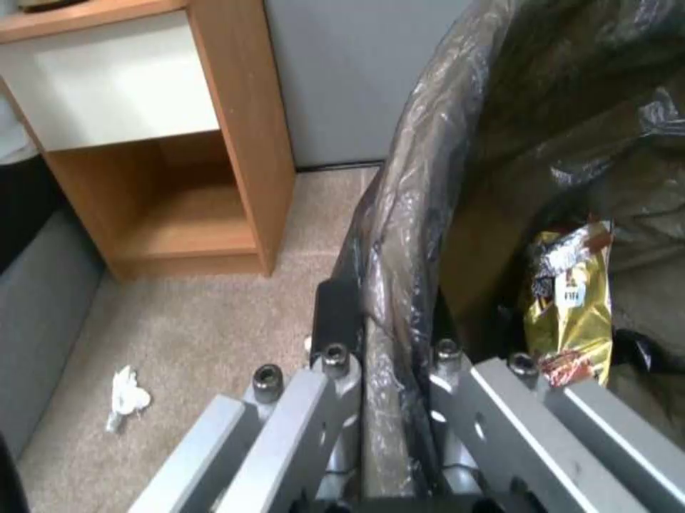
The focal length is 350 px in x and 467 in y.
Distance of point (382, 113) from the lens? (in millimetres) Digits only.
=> 914
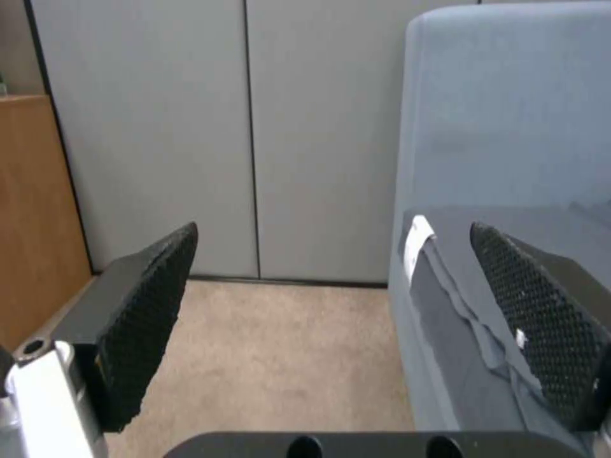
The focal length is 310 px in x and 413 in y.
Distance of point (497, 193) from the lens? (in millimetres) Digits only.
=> 605
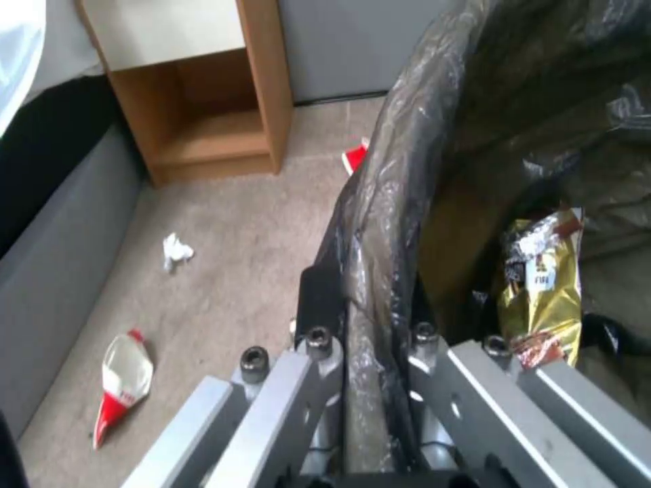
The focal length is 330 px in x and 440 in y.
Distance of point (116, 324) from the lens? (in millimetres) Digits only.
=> 759
